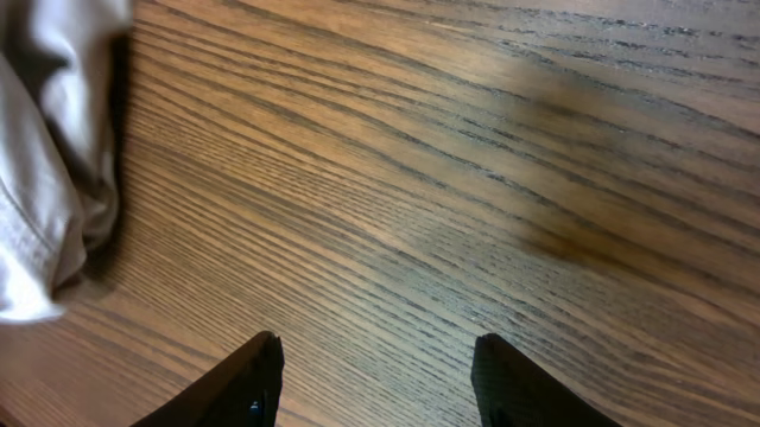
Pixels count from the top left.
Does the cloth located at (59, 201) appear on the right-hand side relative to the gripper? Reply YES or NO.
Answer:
NO
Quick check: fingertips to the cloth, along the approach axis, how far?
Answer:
7.6 centimeters
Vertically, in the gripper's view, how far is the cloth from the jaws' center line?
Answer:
0.8 centimeters up
